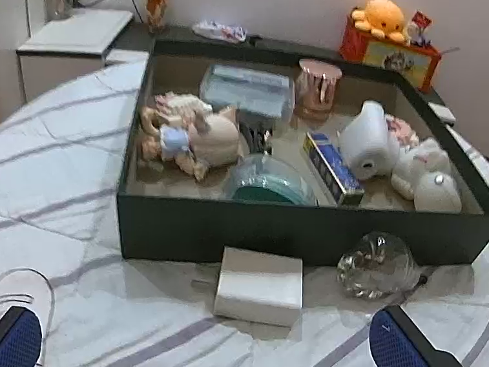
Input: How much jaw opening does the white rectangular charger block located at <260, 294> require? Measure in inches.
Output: 2.0 inches, roughly.
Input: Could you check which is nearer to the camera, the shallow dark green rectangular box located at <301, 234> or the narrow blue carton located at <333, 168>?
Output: The shallow dark green rectangular box, I think.
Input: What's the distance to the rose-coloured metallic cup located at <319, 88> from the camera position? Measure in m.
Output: Roughly 0.372 metres.
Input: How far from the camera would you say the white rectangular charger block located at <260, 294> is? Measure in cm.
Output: Estimated at 21.8 centimetres.
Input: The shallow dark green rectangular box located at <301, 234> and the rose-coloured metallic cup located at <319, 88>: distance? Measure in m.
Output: Close to 0.196 metres.
